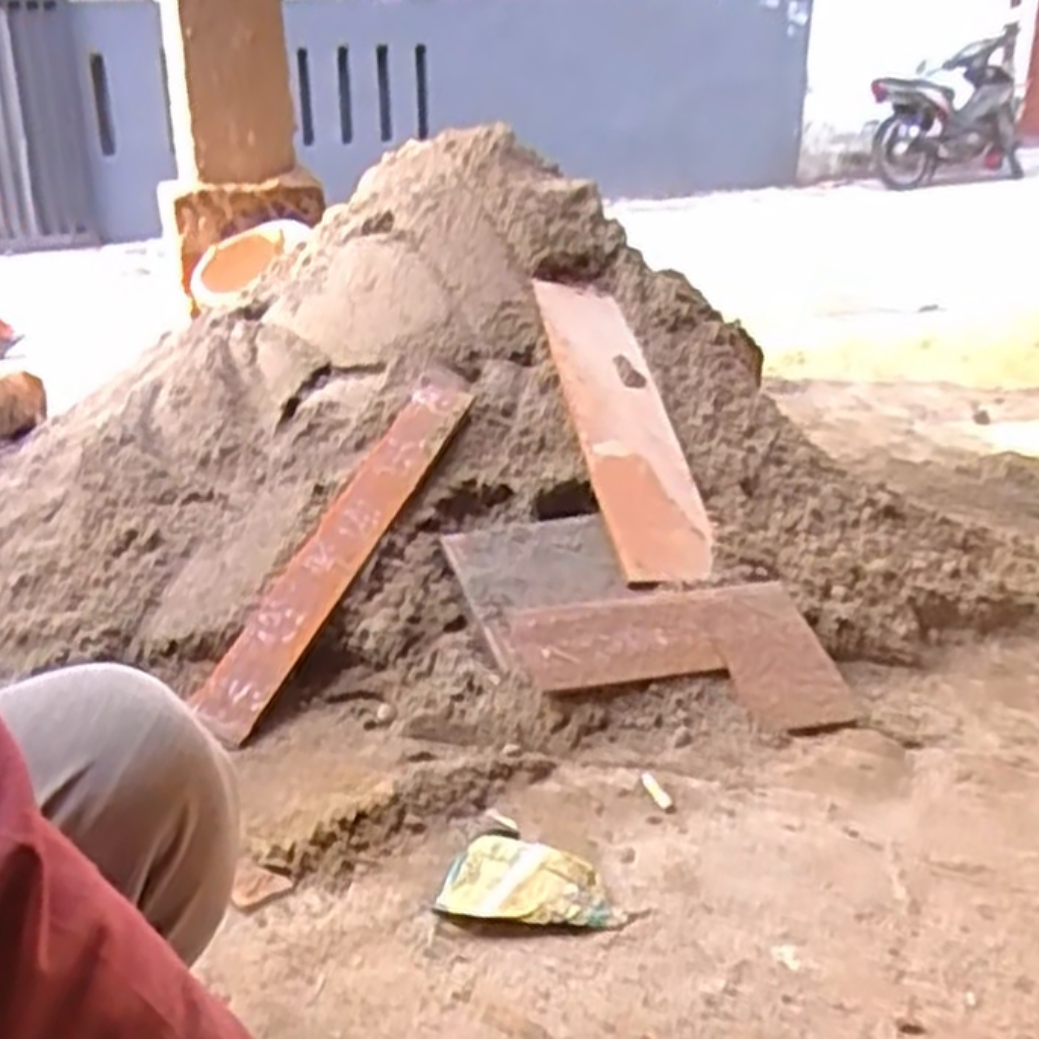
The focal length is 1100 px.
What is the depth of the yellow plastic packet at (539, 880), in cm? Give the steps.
Endpoints: (434, 899), (623, 920)
Physical span: about 13.9 cm
Span in pixels = sqrt((623 - 434)^2 + (920 - 899)^2) = 190 px
Distance from the camera = focal length * physical span / span in pixels = 1100 * 13.9 / 190 = 80.5 cm
